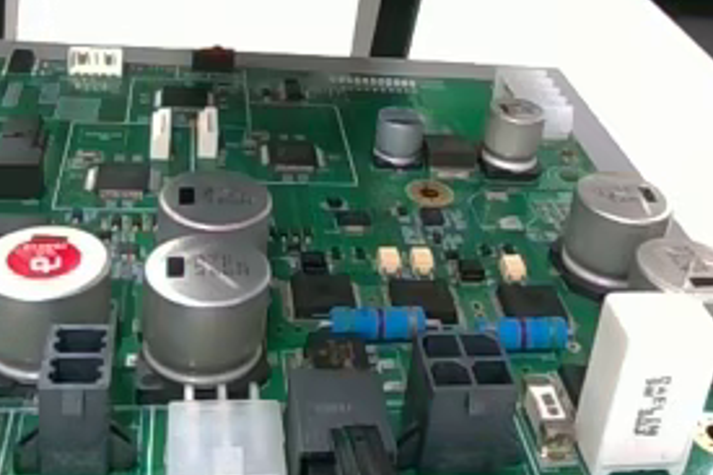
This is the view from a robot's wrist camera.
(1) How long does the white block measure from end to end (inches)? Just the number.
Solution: 1.0
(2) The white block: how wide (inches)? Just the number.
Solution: 0.6
